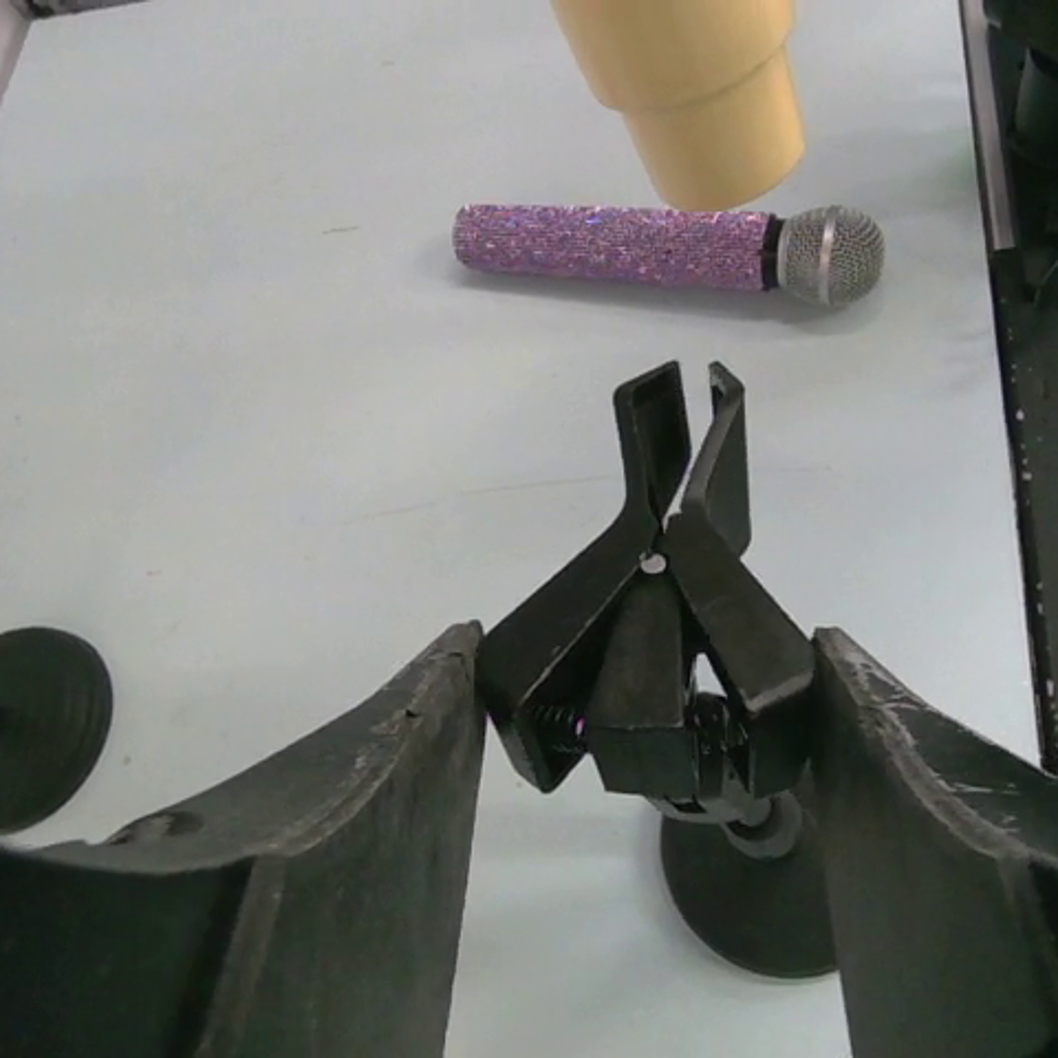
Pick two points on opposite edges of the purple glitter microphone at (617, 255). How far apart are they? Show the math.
True size ≈ 24.1 cm
Edge pixels: (457, 254), (882, 257)
Apparent size = √((882 - 457)² + (257 - 254)²) = 425 px
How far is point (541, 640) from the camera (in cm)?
13.9
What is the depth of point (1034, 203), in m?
0.497
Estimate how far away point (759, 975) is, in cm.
39.4
